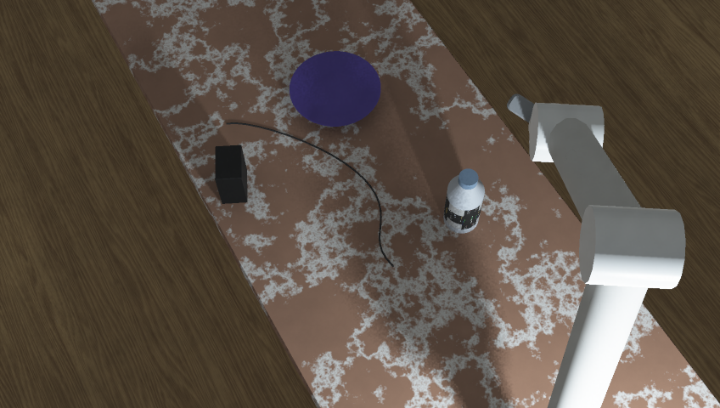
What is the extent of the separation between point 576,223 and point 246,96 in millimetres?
618

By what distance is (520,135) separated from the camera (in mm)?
2591

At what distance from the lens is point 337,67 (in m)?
1.668

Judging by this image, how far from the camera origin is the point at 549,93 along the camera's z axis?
2659mm

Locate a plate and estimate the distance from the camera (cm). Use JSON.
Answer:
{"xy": [334, 88], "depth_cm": 165.2}

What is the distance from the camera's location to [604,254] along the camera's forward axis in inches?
31.79

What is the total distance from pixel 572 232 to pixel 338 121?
44.3 cm

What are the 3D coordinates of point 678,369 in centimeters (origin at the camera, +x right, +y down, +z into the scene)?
(48.7, 25.2, 140.4)

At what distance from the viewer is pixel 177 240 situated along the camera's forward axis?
244.6 cm

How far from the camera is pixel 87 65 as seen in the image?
2.721 m

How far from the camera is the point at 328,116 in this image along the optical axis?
1.619 meters

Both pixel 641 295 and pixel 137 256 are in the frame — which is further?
pixel 137 256

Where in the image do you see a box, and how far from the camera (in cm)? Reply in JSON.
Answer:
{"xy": [231, 174], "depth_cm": 147.8}

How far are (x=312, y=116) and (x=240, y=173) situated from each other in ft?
0.657

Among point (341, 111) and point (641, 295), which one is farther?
point (341, 111)

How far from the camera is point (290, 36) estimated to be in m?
1.713

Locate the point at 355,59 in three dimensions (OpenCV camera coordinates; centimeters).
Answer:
(-0.8, -26.1, 166.4)

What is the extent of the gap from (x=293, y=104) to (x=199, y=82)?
18.6 centimetres
